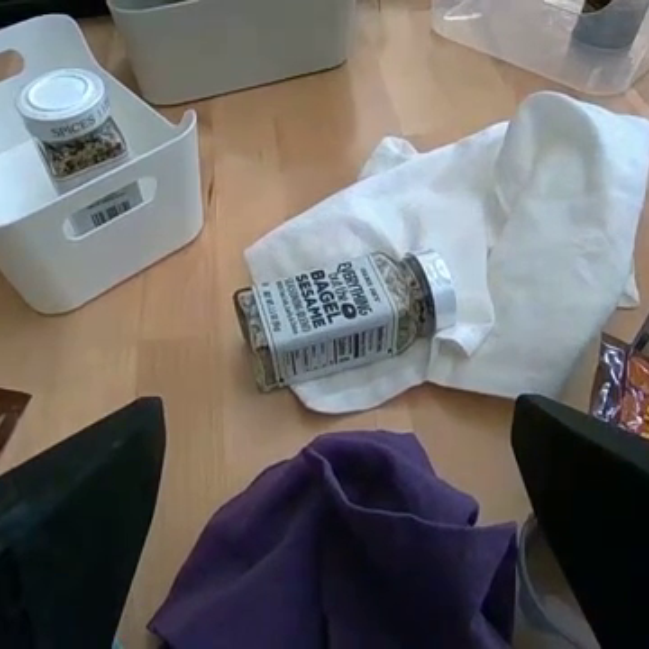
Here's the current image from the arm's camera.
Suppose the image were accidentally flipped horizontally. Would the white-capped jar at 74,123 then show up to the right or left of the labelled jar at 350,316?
right
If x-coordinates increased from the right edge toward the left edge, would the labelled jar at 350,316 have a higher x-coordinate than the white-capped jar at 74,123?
no
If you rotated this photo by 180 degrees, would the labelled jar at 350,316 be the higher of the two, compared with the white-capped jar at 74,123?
yes
